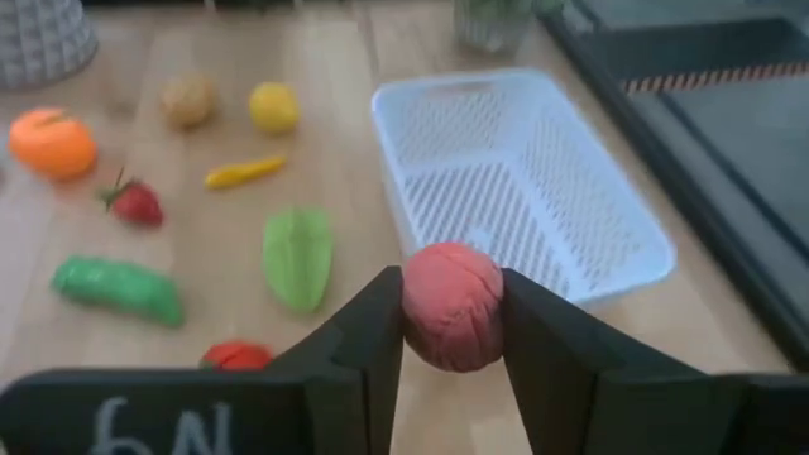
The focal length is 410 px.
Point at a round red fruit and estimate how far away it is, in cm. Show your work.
Position in the image: (451, 305)
Edges: (453, 243), (453, 370)
Apparent span = 370 - 243 = 127 px
Real span ≈ 3.2 cm
Distance = focal length × real span / apparent span = 410 × 3.2 / 127 = 10.3 cm
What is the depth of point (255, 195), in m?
0.352
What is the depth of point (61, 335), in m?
0.274
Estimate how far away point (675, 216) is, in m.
0.376
